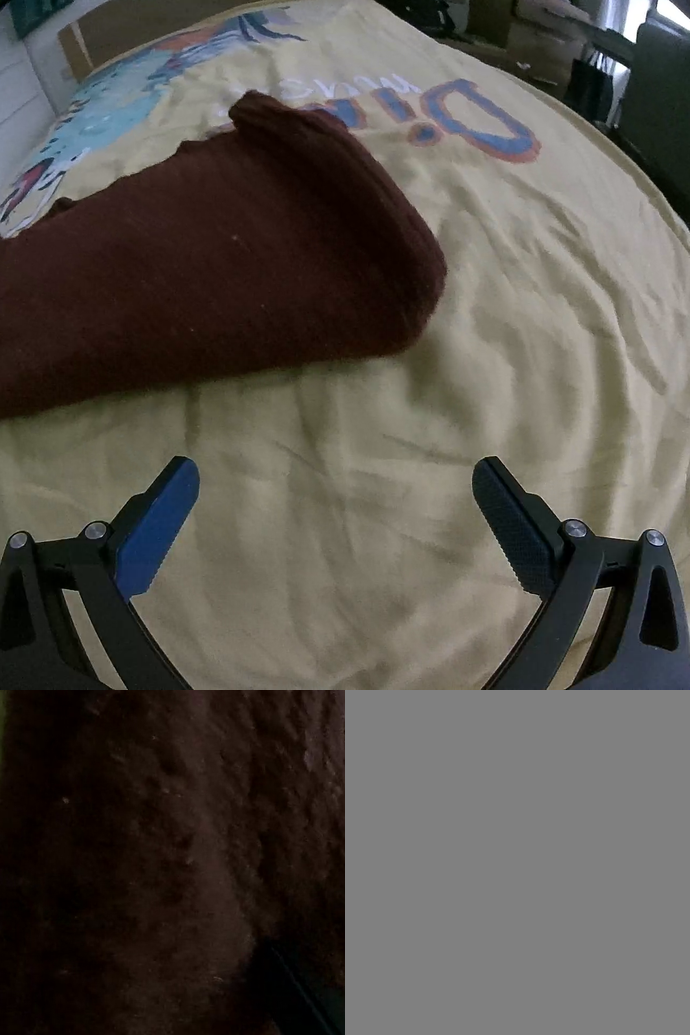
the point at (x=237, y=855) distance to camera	0.113 metres
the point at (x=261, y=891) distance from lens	0.117 metres
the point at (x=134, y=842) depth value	0.085 metres
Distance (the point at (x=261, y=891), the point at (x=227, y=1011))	0.036 metres
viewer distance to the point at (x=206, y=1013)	0.102 metres
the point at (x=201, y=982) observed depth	0.100 metres
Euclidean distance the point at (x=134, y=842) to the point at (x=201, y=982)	0.042 metres
